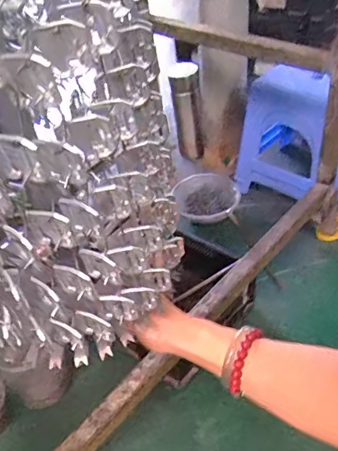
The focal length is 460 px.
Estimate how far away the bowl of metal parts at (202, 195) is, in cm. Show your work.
Opposite edges: (173, 194), (241, 195)
True size ≈ 16.2 cm
Apparent size = sqrt((241 - 173)^2 + (195 - 194)^2) = 68 px
Depth = focal length * true size / apparent size = 460 * 16.2 / 68 = 109.6 cm
